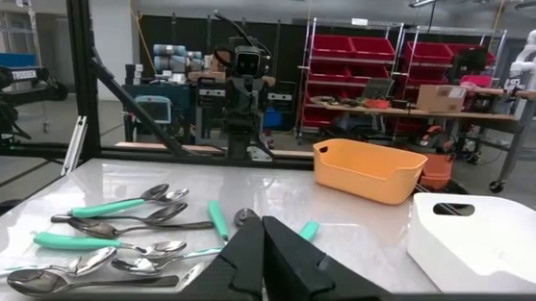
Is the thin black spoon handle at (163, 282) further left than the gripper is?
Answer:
Yes.
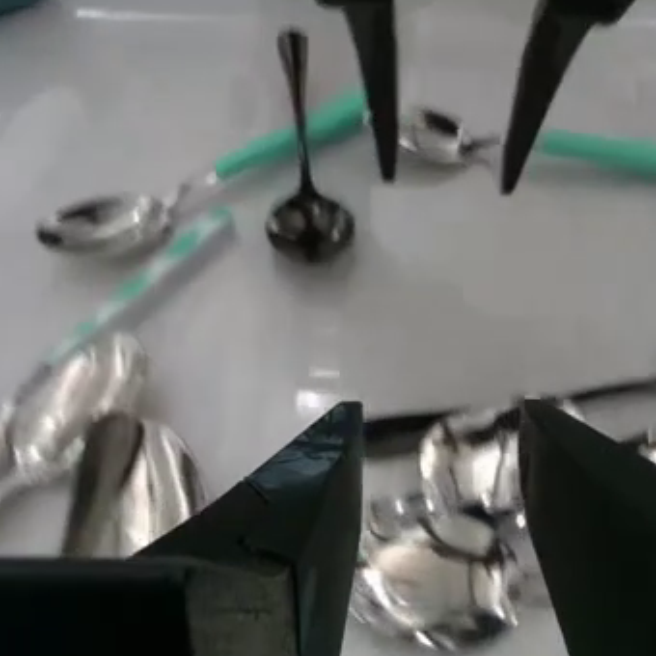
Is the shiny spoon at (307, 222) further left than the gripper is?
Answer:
Yes.
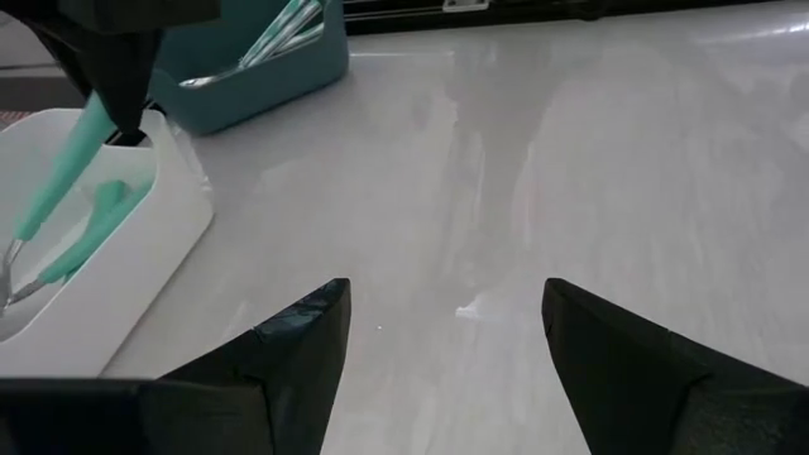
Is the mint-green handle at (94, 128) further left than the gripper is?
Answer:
Yes.
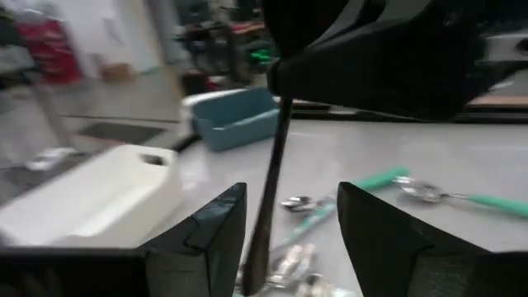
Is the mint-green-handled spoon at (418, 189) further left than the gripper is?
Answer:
No.
